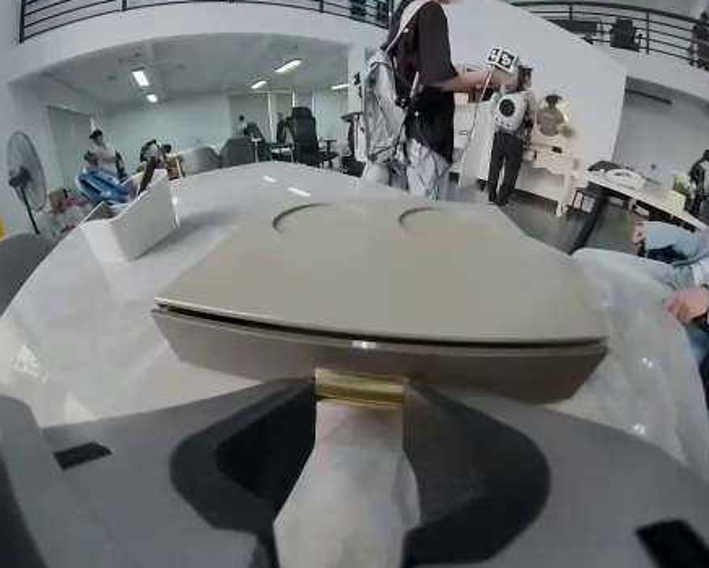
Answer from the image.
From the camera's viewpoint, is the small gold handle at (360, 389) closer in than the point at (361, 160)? yes
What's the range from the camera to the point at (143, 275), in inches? 8.7in
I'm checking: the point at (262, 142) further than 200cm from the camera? yes
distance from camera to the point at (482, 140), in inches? 119.5in
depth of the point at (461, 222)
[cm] 16.2cm
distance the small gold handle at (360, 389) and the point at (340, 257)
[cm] 6.7cm
